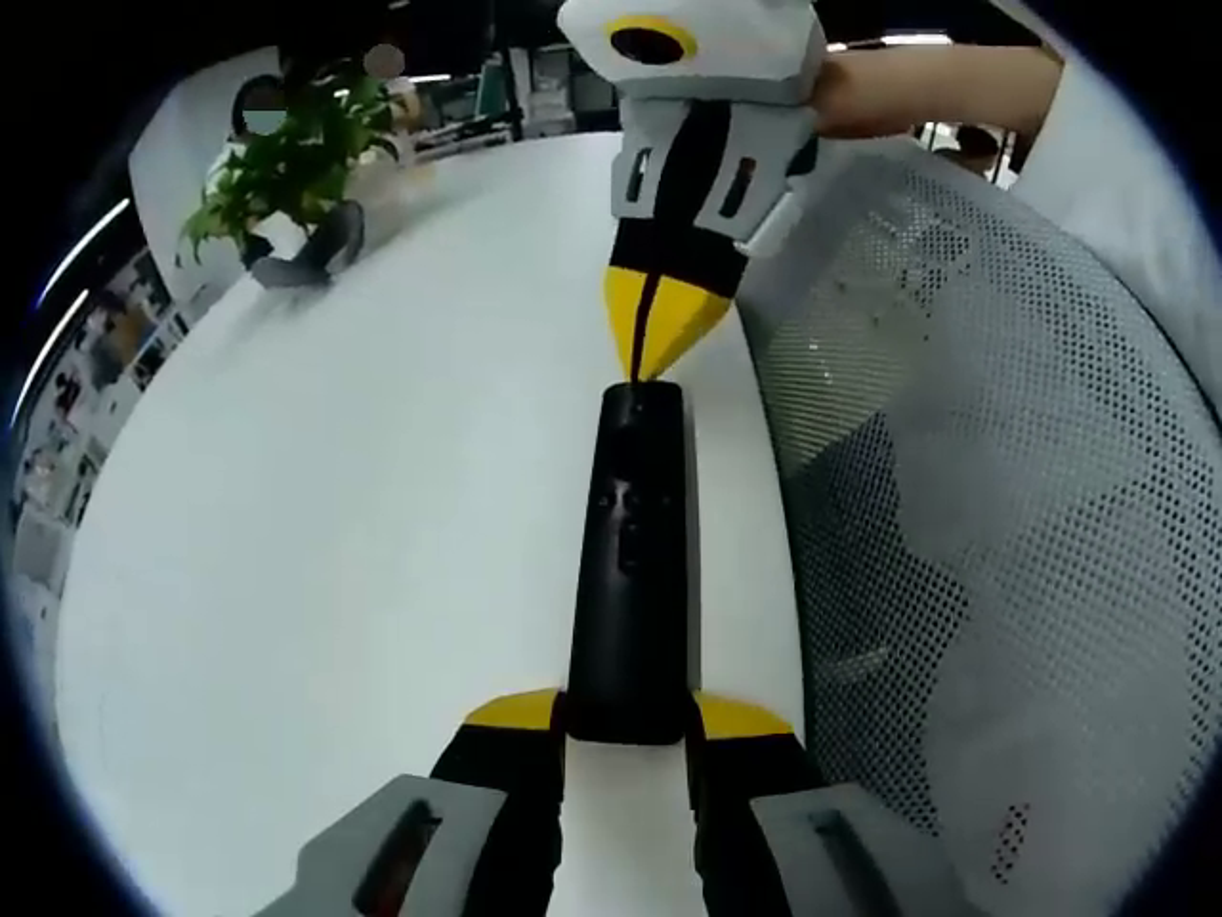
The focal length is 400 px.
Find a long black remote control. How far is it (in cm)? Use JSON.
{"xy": [631, 692], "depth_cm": 10.7}
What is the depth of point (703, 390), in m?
0.20
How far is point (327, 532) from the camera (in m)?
0.16
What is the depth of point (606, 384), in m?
0.21
